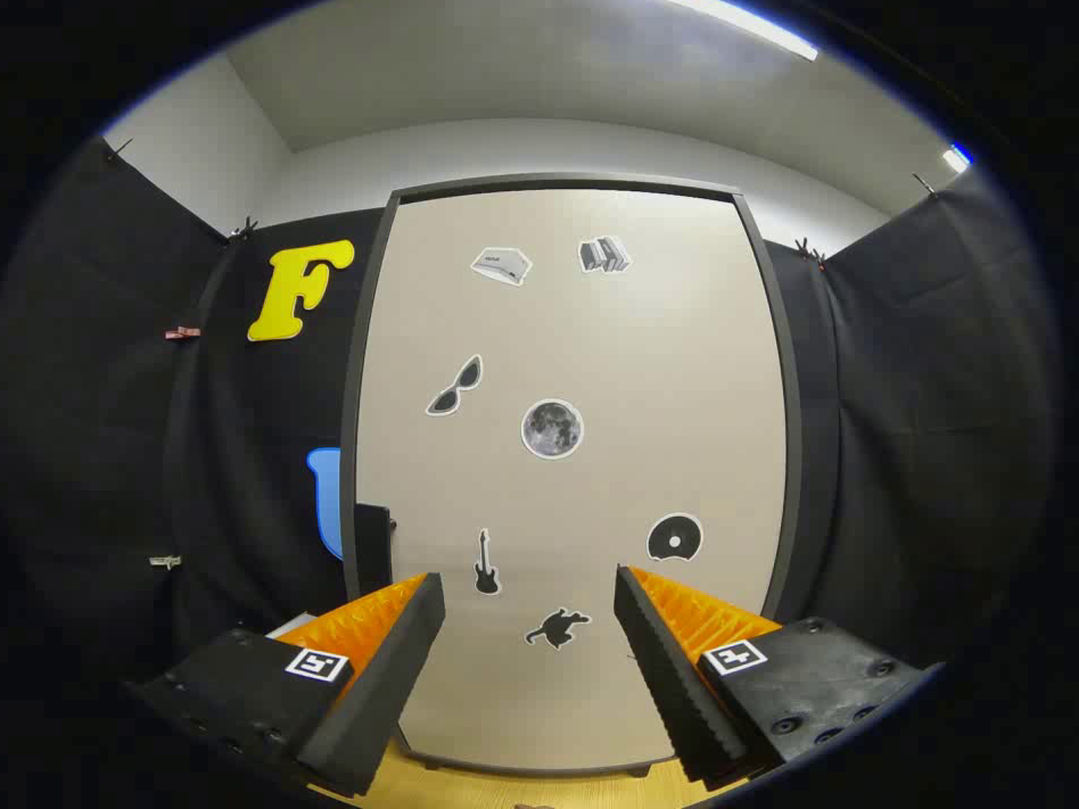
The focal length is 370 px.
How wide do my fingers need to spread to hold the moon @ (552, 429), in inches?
It's about 1.7 in across.
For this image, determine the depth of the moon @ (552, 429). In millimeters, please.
Roughly 263 mm.
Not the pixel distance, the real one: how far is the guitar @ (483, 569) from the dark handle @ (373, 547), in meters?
approx 0.090 m
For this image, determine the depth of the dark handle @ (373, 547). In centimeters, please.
It's roughly 26.1 cm from the lens.
